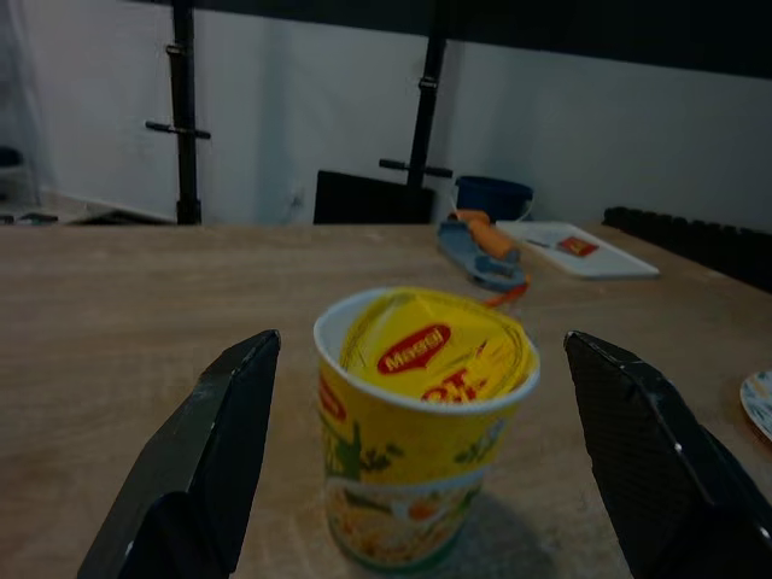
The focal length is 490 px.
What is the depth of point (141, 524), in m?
0.063
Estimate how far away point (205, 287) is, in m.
0.419
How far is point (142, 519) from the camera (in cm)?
6.3
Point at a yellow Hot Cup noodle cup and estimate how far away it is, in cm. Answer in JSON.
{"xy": [408, 451], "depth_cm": 16.8}
